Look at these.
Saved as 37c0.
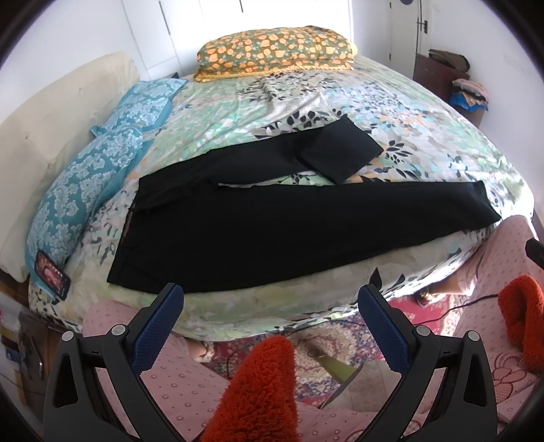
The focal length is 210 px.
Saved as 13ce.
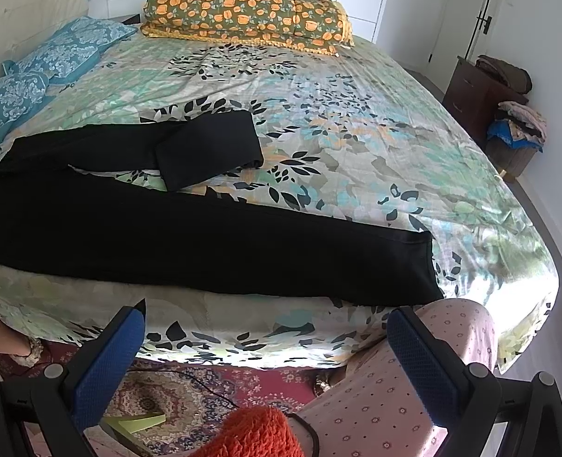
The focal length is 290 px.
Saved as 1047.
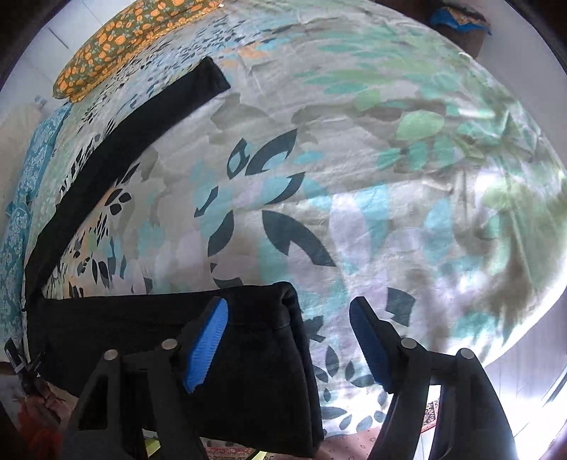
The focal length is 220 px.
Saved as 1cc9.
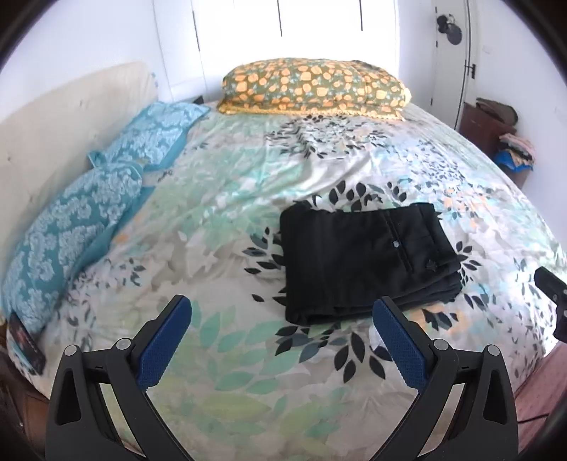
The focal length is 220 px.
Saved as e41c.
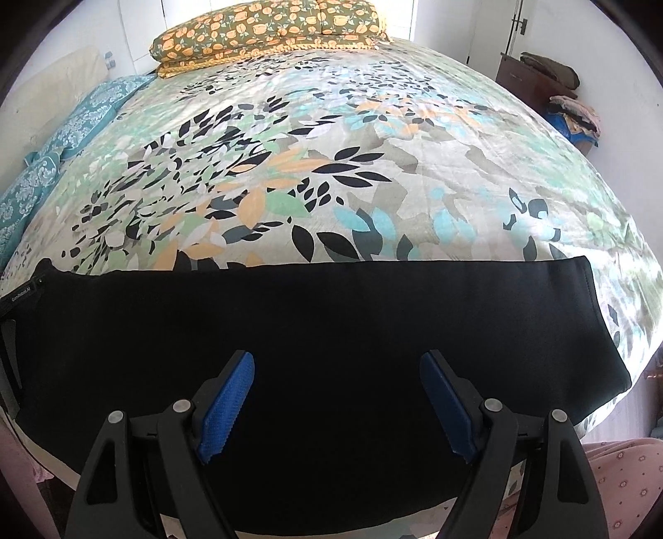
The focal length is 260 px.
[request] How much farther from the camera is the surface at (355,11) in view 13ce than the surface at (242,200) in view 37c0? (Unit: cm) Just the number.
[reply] 143.2
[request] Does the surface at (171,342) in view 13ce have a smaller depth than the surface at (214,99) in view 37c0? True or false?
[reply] true
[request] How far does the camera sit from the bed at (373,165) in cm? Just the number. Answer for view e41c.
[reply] 24.6
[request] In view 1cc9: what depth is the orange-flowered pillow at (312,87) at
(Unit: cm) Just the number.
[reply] 81.8
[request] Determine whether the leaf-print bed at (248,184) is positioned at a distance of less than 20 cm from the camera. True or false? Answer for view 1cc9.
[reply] false
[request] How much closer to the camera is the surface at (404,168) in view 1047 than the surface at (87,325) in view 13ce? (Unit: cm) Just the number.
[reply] 16.4
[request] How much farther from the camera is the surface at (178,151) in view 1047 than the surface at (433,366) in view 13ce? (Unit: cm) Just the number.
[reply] 13.2
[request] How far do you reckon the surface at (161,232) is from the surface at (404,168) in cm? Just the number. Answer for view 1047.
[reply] 22.0
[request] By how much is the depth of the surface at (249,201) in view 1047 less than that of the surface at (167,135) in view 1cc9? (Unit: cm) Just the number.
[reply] 62.8
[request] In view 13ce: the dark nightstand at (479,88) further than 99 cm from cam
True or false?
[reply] true
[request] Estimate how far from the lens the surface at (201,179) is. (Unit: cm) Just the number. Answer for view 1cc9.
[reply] 62.1
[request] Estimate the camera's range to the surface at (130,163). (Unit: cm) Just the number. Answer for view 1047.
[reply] 23.7
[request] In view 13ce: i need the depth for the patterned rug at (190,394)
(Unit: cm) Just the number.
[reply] 61.0
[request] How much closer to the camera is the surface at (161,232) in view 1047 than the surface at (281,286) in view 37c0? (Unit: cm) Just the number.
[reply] 13.2
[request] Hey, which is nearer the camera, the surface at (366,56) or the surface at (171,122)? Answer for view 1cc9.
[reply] surface at (171,122)
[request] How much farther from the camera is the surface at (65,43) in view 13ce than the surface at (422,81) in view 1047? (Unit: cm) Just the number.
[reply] 61.9
